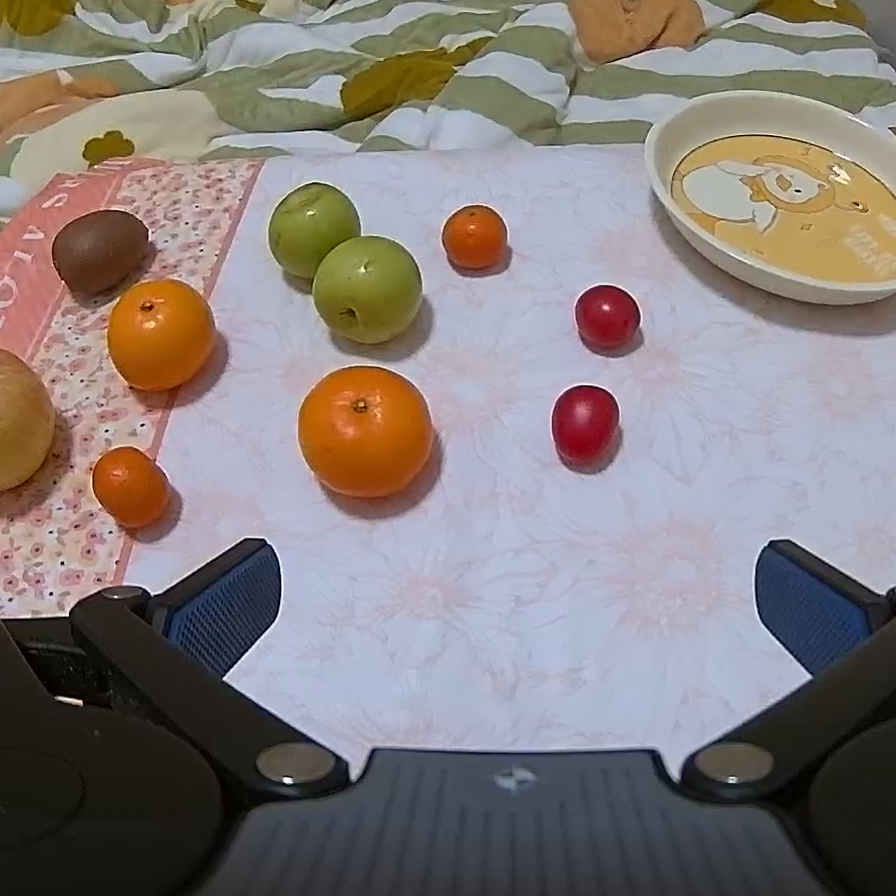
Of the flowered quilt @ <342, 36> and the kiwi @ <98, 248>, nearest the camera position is the kiwi.
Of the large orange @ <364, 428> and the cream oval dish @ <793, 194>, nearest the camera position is the large orange.
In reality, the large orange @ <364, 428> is 6 cm wide.
